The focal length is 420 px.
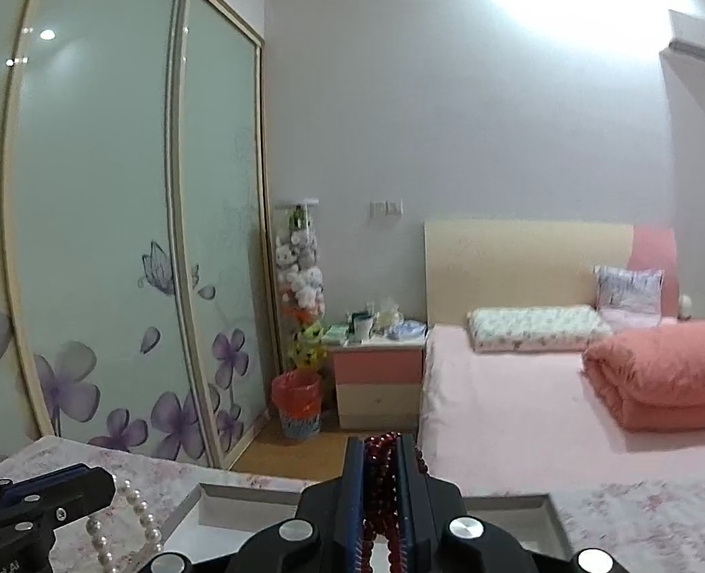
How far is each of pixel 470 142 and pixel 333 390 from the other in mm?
1526

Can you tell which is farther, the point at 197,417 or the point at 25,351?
the point at 197,417

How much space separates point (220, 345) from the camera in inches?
71.24

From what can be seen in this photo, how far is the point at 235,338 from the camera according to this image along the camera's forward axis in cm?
196.1

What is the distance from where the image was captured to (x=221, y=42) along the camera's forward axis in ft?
5.889

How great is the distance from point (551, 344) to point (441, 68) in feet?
5.233

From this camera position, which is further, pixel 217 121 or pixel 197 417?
pixel 217 121

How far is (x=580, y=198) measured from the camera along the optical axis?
202.2 centimetres

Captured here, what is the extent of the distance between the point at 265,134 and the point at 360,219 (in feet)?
2.540

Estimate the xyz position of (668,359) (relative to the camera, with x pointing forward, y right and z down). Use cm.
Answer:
(91.5, 88.5, 17.6)

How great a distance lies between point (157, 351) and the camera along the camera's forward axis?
139.4cm

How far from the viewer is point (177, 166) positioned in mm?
1497

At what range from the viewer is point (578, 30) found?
6.196 ft

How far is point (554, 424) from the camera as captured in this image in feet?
3.474

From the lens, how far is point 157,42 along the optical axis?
4.376ft

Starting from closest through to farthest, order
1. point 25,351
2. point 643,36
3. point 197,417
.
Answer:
point 25,351 < point 197,417 < point 643,36

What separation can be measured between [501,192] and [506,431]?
4.730ft

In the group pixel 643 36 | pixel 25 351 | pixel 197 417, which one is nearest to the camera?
pixel 25 351

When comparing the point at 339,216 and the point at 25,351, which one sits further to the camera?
the point at 339,216

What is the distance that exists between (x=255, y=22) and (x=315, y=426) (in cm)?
235.6

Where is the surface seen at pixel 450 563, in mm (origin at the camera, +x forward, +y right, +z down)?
(62, 17, 50)

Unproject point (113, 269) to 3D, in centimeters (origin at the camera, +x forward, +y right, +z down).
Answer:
(120.1, -77.5, -7.9)

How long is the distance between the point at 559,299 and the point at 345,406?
1.261 metres
